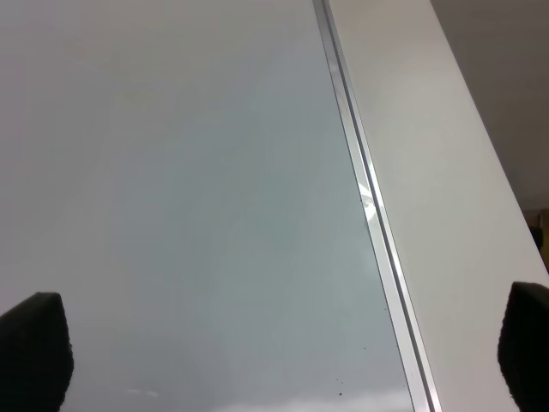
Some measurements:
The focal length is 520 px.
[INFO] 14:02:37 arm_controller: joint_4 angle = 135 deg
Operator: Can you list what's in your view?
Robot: I can see a glossy pale grey panel, a shiny metal strip along its edge, a plain pale surface beside it, and a black gripper finger at each side.
Operator: How far is the spot at (128, 87) from me, looking through this camera? (Unit: millimeters)
Robot: Approx. 521 mm
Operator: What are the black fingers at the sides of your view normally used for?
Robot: Gripping and holding objects
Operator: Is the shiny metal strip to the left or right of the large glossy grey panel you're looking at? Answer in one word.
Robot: Right
Operator: Please give distance of the point at (171, 215) from the spot at (240, 397). (Unit: millimeters)
Robot: Approx. 159 mm
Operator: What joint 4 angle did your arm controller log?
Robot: The logged joint 4 angle was 135 degrees.
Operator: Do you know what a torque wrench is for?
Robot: Tightening fasteners to a set torque
